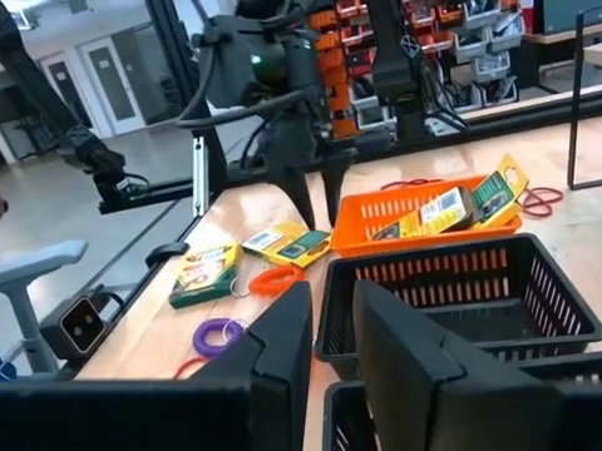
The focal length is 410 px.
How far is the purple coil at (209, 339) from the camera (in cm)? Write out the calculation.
Physical size ≈ 4.0 cm
Edges: (197, 351), (231, 320)
Size in pixels = √((231 - 197)² + (351 - 320)²) = 46 px
Depth = focal length · physical size / size in pixels = 410 · 4.0 / 46 = 35.7 cm
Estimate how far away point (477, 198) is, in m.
0.373
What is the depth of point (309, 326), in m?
0.080
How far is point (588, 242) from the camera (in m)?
0.363
